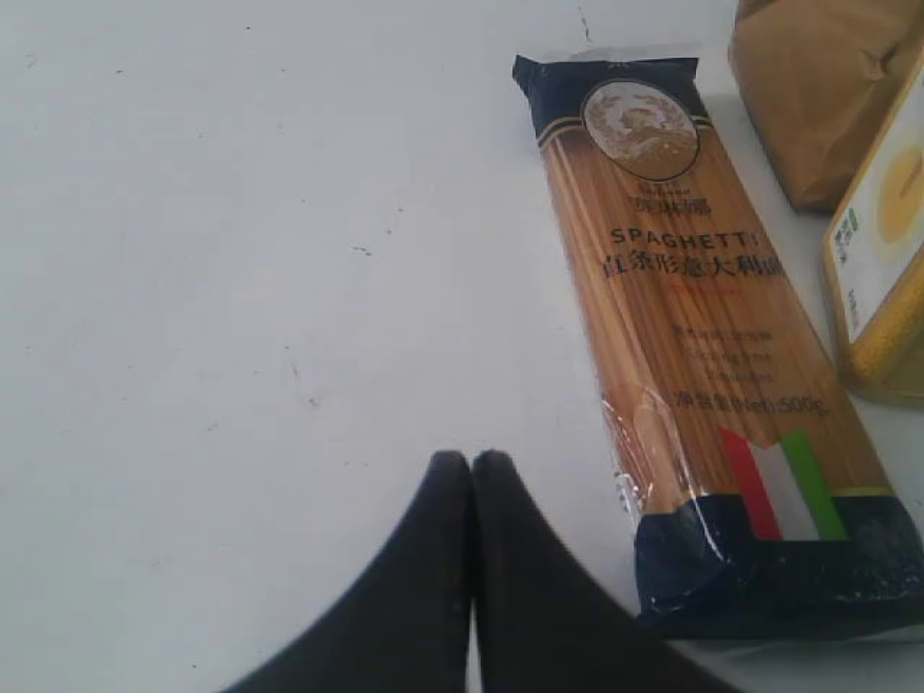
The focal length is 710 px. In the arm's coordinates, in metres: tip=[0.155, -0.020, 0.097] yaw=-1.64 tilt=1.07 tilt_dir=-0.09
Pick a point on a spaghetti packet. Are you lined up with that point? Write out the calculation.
Spaghetti packet: pixel (774, 533)
Spot straight below the gripper: (450, 682)
Error right in the picture ≈ 0.070 m
Error up in the picture ≈ 0.014 m
Picture right, in the arm's axes = (cos(yaw), sin(yaw)) = (cos(-1.64), sin(-1.64)) = (-0.069, -0.998)
Picture up, in the arm's axes = (-sin(yaw), cos(yaw)) = (0.998, -0.069)
Move = error right × picture right + error up × picture up = 0.070 × (-0.069, -0.998) + 0.014 × (0.998, -0.069) = (0.009, -0.071) m
New position = tip + move = (0.155, -0.020) + (0.009, -0.071) = (0.164, -0.091) m
Distance to move = √(0.009² + (-0.071)²) = 0.072 m
Lined up (within 0.02 m)? 0.072 ≥ 0.02, so no
